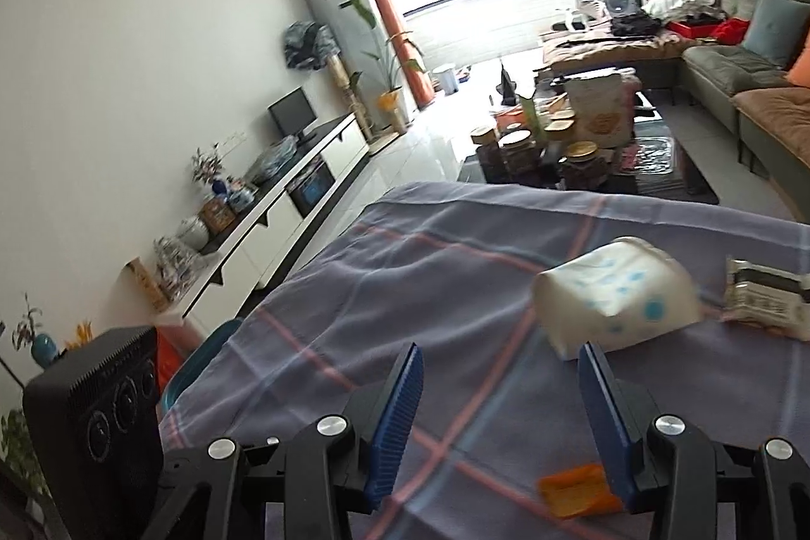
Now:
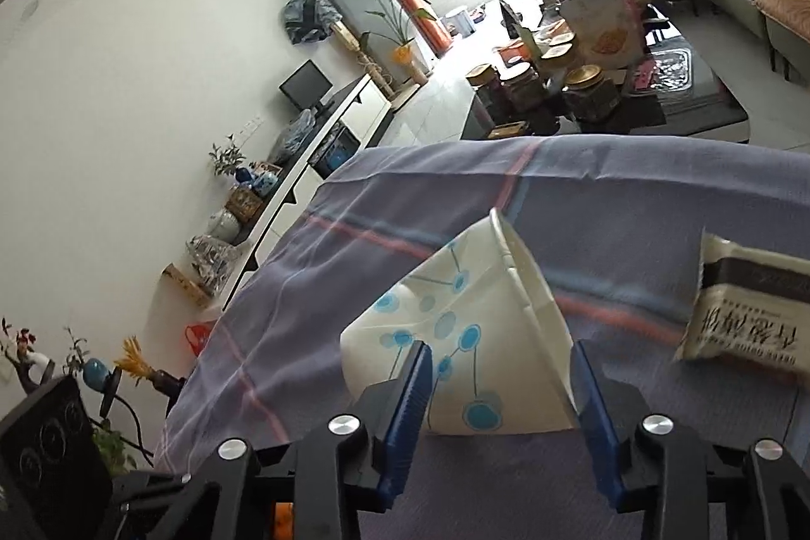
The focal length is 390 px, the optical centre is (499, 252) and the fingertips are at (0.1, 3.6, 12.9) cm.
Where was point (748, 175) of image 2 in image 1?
[751, 229]
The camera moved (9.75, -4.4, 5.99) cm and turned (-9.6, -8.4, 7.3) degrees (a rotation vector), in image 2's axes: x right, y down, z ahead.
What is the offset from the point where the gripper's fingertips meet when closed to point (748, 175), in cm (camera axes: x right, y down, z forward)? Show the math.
Same point in image 1: (751, 229)
Lens distortion: too large to triangulate
Estimated depth ≈ 13.4 cm
Right of the camera ≈ 10.2 cm
Down from the camera ≈ -3.1 cm
Offset = (right, down, depth) − fingertips = (10.2, -3.1, 13.4) − (0.1, 3.6, 12.9) = (10.1, -6.7, 0.5) cm
Between the fingers? no
